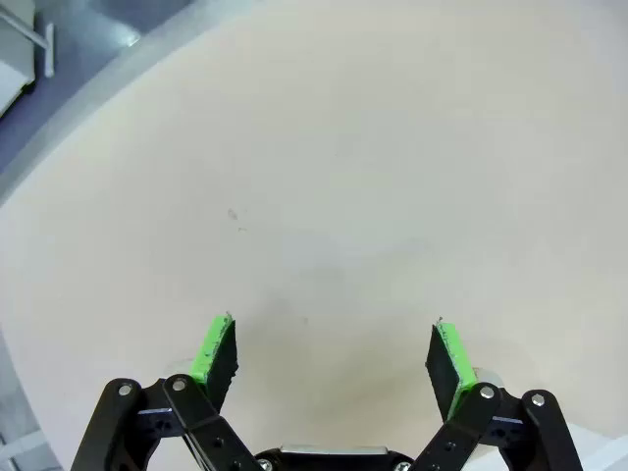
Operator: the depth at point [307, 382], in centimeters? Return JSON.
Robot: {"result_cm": 23.3}
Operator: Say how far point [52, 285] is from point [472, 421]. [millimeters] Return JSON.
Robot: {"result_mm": 352}
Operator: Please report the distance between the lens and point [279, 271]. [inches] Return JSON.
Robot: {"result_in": 9.6}
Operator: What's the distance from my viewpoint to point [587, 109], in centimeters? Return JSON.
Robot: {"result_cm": 21.9}
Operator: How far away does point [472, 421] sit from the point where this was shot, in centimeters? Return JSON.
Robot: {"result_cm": 8.1}
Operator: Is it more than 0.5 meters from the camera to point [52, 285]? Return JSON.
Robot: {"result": false}
